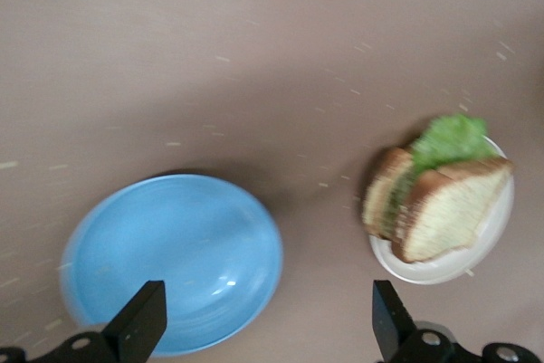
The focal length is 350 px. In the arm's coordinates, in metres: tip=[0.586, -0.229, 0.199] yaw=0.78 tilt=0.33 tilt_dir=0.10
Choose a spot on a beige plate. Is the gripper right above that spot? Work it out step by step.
Beige plate: pixel (453, 267)
Where the gripper would land: (228, 159)
Gap right in the image ≈ 0.280 m
Gap up in the image ≈ -0.174 m
Image right, in the arm's axes = (cos(yaw), sin(yaw)) = (cos(0.78), sin(0.78)) = (0.711, 0.703)
Image up, in the arm's axes = (-sin(yaw), cos(yaw)) = (-0.703, 0.711)
Move = gap right × image right + gap up × image up = 0.280 × (0.711, 0.703) + (-0.174) × (-0.703, 0.711) = (0.321, 0.073) m
Target = tip + move = (0.586, -0.229) + (0.321, 0.073) = (0.907, -0.156) m
Length of the move = √(0.321² + 0.073²) = 0.329 m
Lined up (within 0.02 m)? 0.329 ≥ 0.02, so no
